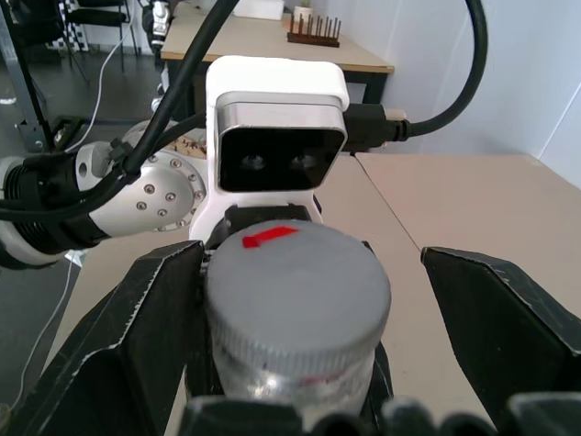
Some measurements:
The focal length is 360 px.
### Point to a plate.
not in this picture

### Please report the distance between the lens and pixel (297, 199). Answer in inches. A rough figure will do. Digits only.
6

